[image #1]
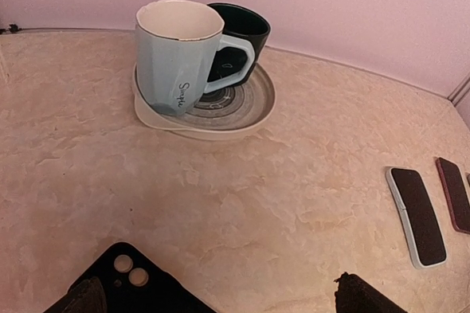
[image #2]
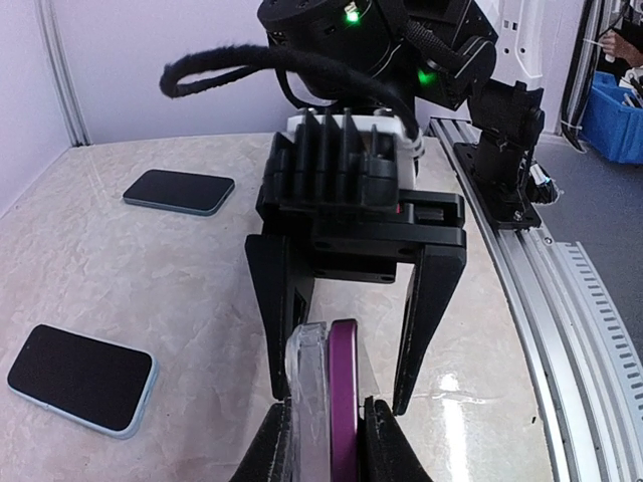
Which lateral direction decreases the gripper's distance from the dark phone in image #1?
Right.
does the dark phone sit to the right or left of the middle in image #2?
Left.
